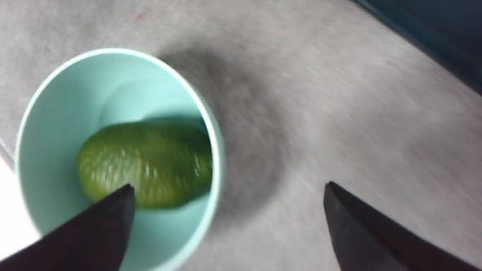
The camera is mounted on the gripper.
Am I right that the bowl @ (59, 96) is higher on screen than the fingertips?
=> Yes
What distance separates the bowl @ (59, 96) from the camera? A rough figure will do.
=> 21 centimeters
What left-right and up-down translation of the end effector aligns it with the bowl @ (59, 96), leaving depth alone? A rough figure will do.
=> Left: 10 centimeters, then up: 0 centimeters
